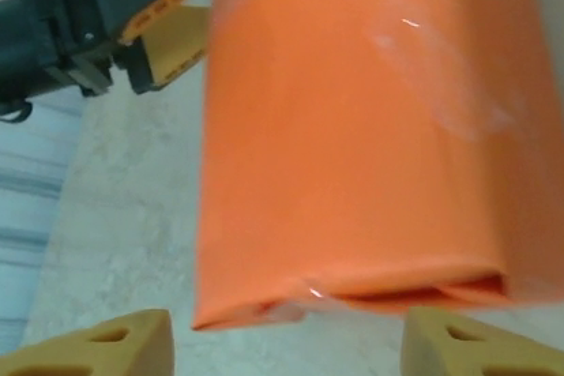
Is the tool tip left of the orange paper at x=390, y=166?
[A] No [B] Yes
[B]
Still short of the orange paper at x=390, y=166 after the jaws advance 0.044 meters straight ahead?
[A] Yes [B] No
[A]
